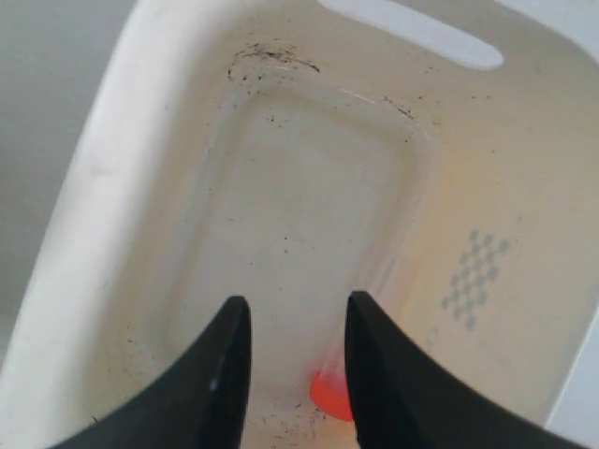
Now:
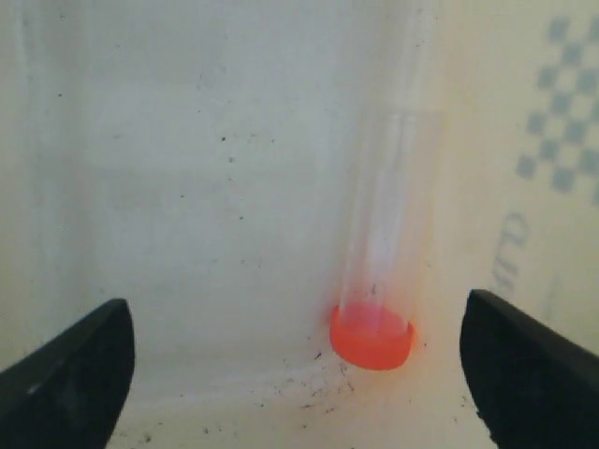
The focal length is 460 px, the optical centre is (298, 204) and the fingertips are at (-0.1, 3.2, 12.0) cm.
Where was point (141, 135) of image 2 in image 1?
[243, 222]
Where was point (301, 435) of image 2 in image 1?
out of view
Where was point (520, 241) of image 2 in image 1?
[432, 345]
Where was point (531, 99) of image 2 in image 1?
[455, 267]
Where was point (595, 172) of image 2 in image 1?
[470, 312]
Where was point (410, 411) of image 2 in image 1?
out of view
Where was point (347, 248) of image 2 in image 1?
[336, 332]
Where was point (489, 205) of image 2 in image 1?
[425, 322]
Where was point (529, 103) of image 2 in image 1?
[454, 269]
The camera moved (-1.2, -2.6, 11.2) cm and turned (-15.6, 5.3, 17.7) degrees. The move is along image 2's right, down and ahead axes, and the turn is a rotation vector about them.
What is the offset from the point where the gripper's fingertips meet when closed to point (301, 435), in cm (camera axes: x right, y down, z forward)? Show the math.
Match in image 1: out of view, so can't triangulate
Depth ≈ 19.9 cm
Right of the camera = (x - centre x) · depth / focal length = (301 - 298) · 19.9 / 460 = 0.1 cm
Down from the camera = (y - centre y) · depth / focal length = (435 - 204) · 19.9 / 460 = 10.0 cm
From the fingertips = (right, down, depth) - fingertips = (0.1, 10.0, 19.9) - (-0.1, 3.2, 12.0) = (0.2, 6.8, 7.9) cm
Between the fingers? no
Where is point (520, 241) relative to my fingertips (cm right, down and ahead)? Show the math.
Match in image 1: (432, 345)
Lens distortion: small
Corrected for the turn = (432, 345) rotated by (15.6, -5.3, -17.7) degrees = (399, 178)
Disparity in x = 399 - 520 = -121 px
Pixels from centre = 399 - 298 = 101 px
Depth = (focal length · move right - pixels from centre · move ahead) / disparity = (460 · (-1.2) - 101 · 11.2) / (-121) = (-552 - 1131.2) / (-121) = -1683.2 / (-121) = 13.9 cm
Right of the camera = (x - centre x) · depth / focal length = (520 - 298) · 13.9 / 460 = 6.7 cm
Down from the camera = (y - centre y) · depth / focal length = (241 - 204) · 13.9 / 460 = 1.1 cm
From the fingertips = (right, down, depth) - fingertips = (6.7, 1.1, 13.9) - (-0.1, 3.2, 12.0) = (6.8, -2.1, 1.9) cm
Between the fingers? no
